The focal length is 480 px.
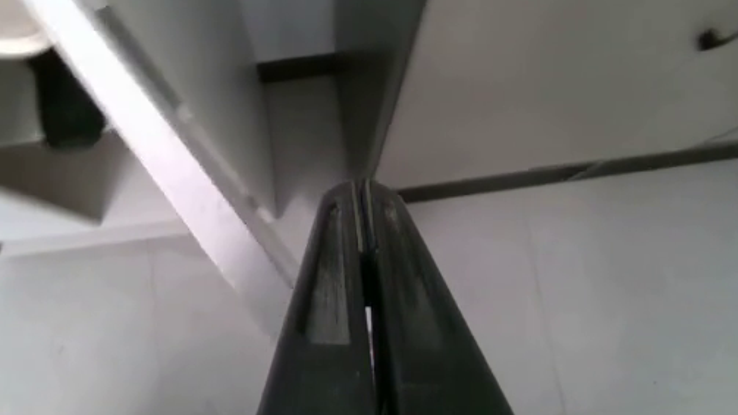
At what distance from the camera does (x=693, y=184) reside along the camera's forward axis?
113.5cm

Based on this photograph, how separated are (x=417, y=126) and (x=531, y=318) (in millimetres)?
676

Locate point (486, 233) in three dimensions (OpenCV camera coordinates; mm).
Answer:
(253, 58, 1073)

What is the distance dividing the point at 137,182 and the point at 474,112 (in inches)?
24.45

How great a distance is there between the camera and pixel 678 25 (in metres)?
0.451

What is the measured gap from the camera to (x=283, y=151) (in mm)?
1054

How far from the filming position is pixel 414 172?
0.746 m

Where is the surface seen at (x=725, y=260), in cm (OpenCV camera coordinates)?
(78.5, 11.8, 112.4)

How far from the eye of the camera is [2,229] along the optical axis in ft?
2.213

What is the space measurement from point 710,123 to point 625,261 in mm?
397

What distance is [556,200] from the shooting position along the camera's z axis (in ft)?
3.597

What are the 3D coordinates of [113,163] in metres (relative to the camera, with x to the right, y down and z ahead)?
(-0.473, -0.082, 0.849)

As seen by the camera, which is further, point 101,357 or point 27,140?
point 101,357

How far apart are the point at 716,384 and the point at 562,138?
753 millimetres

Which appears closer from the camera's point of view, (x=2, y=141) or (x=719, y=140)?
(x=2, y=141)

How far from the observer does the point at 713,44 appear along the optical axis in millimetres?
506

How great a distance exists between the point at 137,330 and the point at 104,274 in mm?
138

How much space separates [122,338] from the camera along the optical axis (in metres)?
0.956

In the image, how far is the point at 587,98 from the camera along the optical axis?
58.8 centimetres

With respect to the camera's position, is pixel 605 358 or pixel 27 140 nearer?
pixel 27 140

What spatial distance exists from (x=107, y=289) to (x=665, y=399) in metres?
1.211
